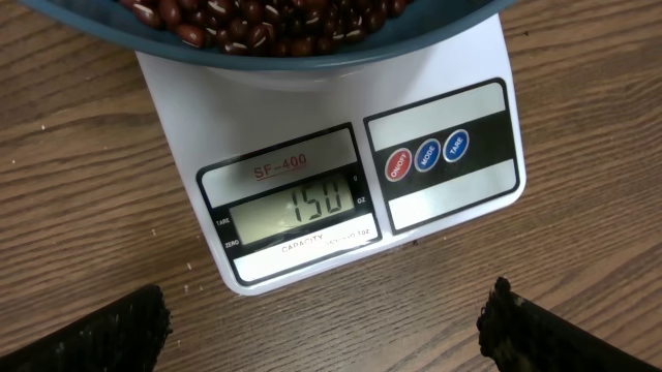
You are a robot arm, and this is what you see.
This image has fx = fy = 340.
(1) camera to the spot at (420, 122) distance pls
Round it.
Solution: 15 centimetres
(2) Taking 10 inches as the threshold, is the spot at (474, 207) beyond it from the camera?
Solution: No
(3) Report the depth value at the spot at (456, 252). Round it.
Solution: 18 centimetres
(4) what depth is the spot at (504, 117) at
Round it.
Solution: 15 centimetres
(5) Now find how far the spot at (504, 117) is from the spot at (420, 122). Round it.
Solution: 4 centimetres
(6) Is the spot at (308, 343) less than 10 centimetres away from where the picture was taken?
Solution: No
